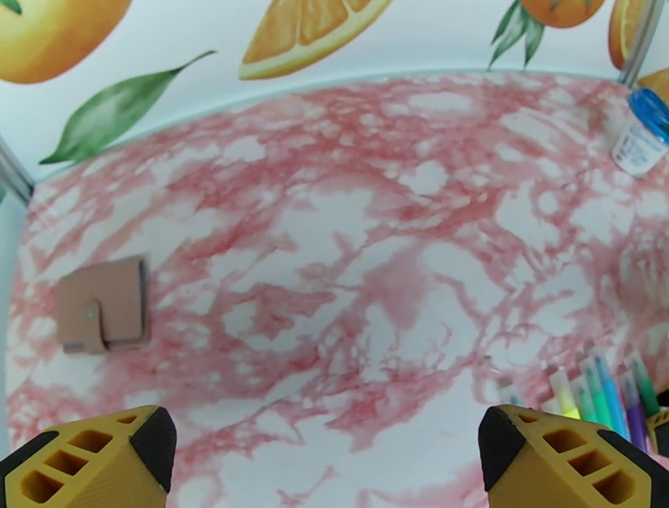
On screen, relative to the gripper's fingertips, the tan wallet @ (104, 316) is higher.
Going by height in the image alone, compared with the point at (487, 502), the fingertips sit higher.
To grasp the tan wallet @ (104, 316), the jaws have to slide left.
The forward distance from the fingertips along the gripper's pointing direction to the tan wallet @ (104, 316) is 14.7 centimeters.
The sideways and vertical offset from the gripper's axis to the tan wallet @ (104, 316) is 19.2 centimeters left and 7.6 centimeters down.
